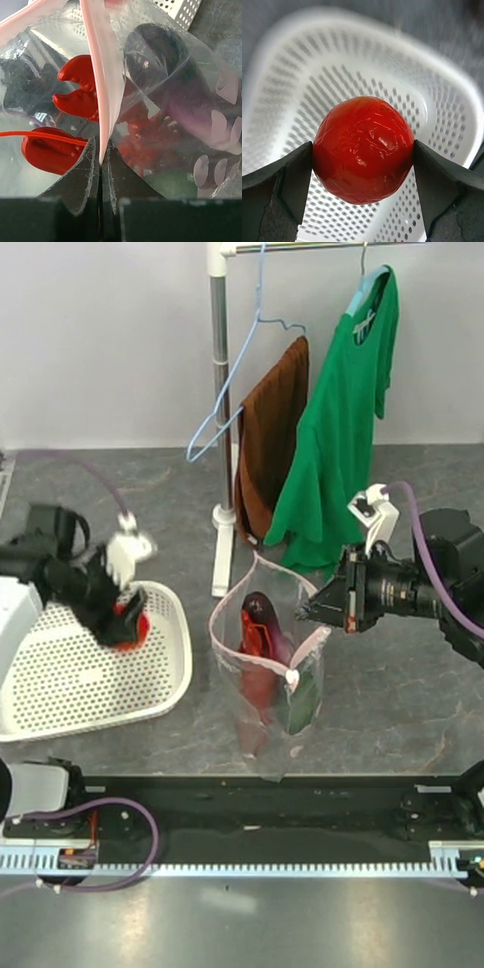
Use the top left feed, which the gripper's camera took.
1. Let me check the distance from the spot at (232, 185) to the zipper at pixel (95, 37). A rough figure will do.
About 13 inches.
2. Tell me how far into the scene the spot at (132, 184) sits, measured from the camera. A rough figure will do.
About 3 inches.
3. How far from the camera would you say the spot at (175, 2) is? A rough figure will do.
About 14 inches.
